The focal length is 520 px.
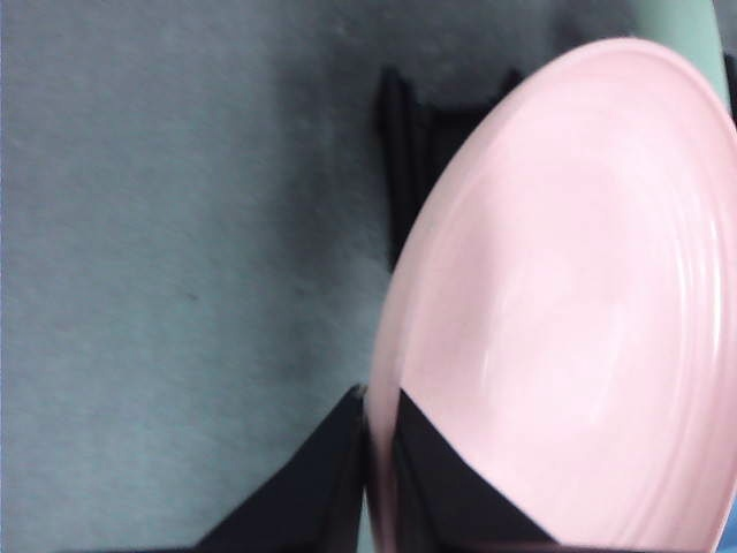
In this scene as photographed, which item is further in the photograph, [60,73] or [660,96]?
[60,73]

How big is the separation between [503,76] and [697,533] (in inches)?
12.55

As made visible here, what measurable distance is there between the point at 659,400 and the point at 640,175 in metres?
0.09

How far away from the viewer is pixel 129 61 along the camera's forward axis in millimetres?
373

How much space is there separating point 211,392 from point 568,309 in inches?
10.61

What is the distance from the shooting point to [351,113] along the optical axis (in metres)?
0.38

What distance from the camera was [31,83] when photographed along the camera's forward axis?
0.37 metres

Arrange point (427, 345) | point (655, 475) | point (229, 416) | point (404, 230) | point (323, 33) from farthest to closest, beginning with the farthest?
point (323, 33), point (229, 416), point (404, 230), point (655, 475), point (427, 345)

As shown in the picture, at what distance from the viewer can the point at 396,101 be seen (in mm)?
318

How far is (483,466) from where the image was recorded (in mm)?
148

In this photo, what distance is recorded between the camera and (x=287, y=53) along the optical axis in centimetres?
38.3

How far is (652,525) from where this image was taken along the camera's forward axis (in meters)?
0.20

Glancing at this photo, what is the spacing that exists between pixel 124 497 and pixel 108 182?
21.4 centimetres

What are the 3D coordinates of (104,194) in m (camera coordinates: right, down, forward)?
(-0.189, -0.058, 0.365)

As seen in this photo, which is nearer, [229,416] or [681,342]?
[681,342]

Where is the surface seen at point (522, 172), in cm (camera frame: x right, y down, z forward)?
(4.1, -3.0, 14.9)

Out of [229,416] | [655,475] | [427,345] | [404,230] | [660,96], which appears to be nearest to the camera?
[427,345]

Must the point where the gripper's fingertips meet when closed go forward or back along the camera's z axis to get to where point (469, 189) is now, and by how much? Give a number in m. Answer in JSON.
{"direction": "forward", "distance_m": 0.021}

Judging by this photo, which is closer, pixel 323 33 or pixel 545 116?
pixel 545 116

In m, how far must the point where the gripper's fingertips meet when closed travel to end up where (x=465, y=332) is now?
0.04

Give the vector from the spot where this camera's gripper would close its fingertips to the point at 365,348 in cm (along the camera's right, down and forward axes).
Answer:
(-0.9, 2.1, 25.0)

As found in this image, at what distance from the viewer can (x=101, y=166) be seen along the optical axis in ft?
1.20

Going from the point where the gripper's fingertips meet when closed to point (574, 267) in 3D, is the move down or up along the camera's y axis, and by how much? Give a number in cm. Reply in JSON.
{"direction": "up", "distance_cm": 3.3}

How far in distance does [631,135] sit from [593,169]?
17 millimetres

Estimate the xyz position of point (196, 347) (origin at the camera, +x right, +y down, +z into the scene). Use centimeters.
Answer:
(-12.5, 4.9, 36.3)

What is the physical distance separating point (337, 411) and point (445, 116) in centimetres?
31.3

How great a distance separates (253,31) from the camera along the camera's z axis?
382 mm
